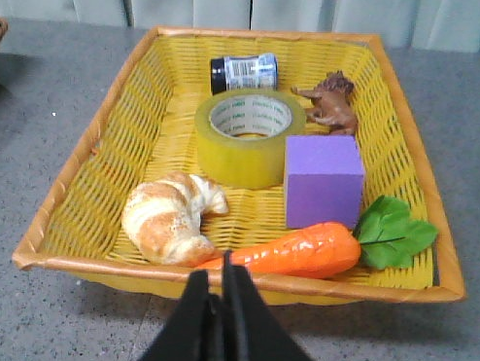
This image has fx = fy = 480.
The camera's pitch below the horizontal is 41 degrees.
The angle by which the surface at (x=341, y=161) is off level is 6 degrees.
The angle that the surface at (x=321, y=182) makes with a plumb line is 7 degrees.
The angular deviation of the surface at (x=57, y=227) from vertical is 30 degrees.
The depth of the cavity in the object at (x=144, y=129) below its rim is 7.1 cm.
